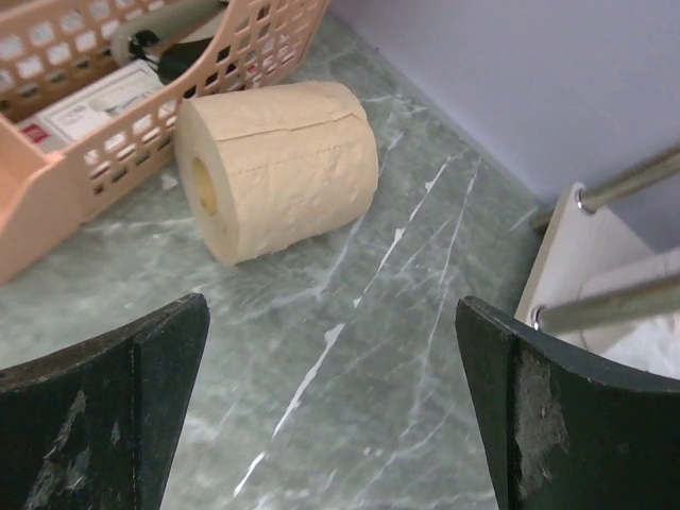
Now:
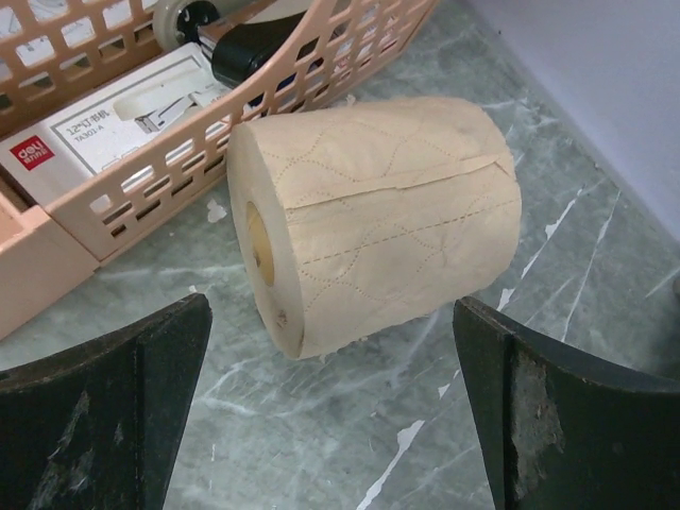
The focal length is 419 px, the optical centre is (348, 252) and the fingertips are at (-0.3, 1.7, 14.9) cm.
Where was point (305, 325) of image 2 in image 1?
[238, 218]
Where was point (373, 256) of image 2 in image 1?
[277, 171]
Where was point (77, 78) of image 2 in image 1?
[56, 88]
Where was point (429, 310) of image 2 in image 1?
[325, 218]
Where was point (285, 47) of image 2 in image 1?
[207, 50]
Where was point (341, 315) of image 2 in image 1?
[261, 212]
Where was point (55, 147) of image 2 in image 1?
[49, 131]
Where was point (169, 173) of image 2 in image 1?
[134, 143]
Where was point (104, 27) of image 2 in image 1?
[76, 50]
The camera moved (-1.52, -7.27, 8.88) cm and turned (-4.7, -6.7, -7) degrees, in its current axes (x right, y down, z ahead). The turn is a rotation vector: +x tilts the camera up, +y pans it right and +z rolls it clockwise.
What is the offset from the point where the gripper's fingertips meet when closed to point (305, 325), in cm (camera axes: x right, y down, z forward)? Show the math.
Same point in image 1: (238, 218)
Lens distortion: small
Corrected for the turn = (238, 218) rotated by (4.7, 6.7, 7) degrees = (295, 174)
Disparity in y = 174 - 325 = -151 px
Pixels from centre = 174 - 252 = -78 px
Depth = (focal length * move down - pixels from centre * move ahead) / disparity = (419 * (-7.27) - (-78) * 8.88) / (-151) = (-3046.13 - (-692.64)) / (-151) = -2353.49 / (-151) = 15.6 cm
Right of the camera = (x - centre x) * depth / focal length = (305 - 348) * 15.6 / 419 = -1.6 cm
Down from the camera = (y - centre y) * depth / focal length = (325 - 252) * 15.6 / 419 = 2.7 cm
From the fingertips = (right, down, depth) - fingertips = (-1.6, 2.7, 15.6) - (-0.3, 1.7, 14.9) = (-1.3, 1.0, 0.7) cm
If I closed now, would that point be between the fingertips? maybe
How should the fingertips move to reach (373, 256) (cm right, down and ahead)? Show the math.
Same point in image 1: (277, 171)
Lens distortion: small
Corrected for the turn = (277, 171) rotated by (4.7, 6.7, 7) degrees = (338, 131)
Disparity in y = 131 - 256 = -125 px
Pixels from centre = 131 - 252 = -121 px
Depth = (focal length * move down - pixels from centre * move ahead) / disparity = (419 * (-7.27) - (-121) * 8.88) / (-125) = (-3046.13 - (-1074.48)) / (-125) = -1971.65 / (-125) = 15.8 cm
Right of the camera = (x - centre x) * depth / focal length = (373 - 348) * 15.8 / 419 = 0.9 cm
Down from the camera = (y - centre y) * depth / focal length = (256 - 252) * 15.8 / 419 = 0.2 cm
From the fingertips = (right, down, depth) - fingertips = (0.9, 0.2, 15.8) - (-0.3, 1.7, 14.9) = (1.2, -1.5, 0.9) cm
If I closed now, would that point be between the fingertips? no
